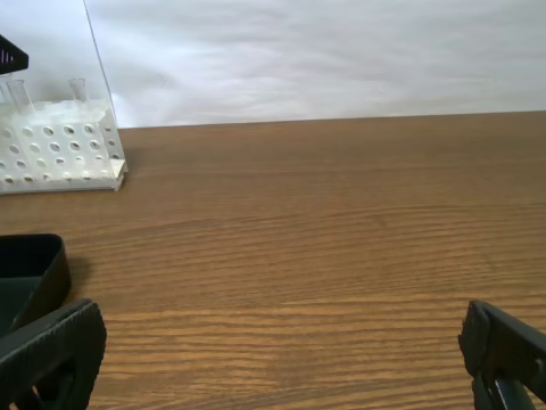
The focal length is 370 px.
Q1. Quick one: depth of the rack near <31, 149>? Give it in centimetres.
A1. About 41.8 centimetres.

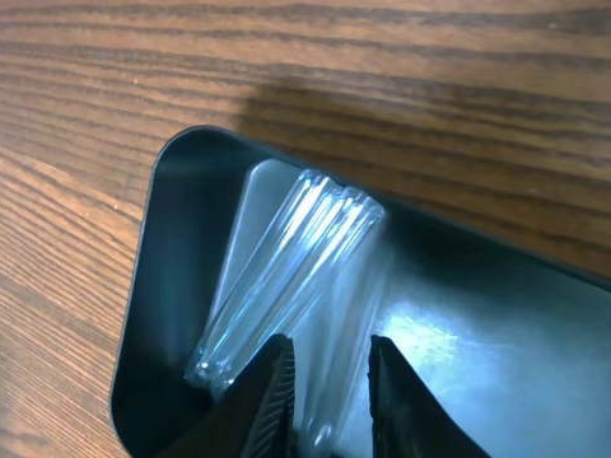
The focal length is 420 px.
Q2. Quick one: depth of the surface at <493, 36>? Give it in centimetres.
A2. About 13.3 centimetres.

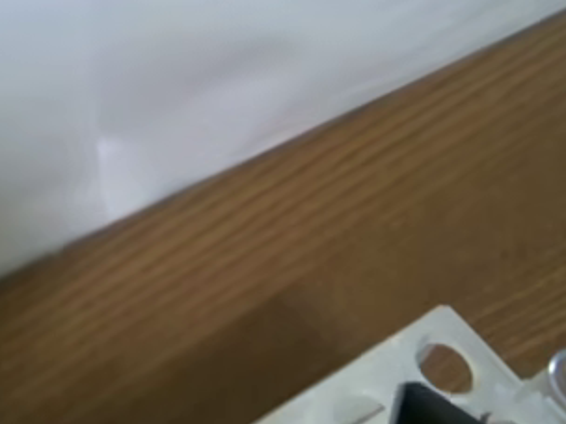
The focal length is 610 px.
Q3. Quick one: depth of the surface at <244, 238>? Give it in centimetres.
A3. About 31.3 centimetres.

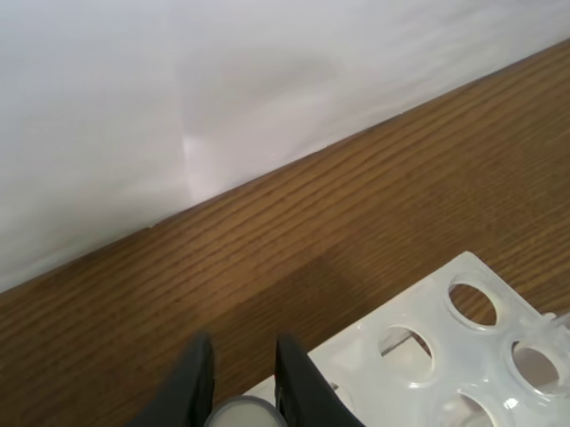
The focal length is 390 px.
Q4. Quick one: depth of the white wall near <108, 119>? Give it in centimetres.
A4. About 18.3 centimetres.

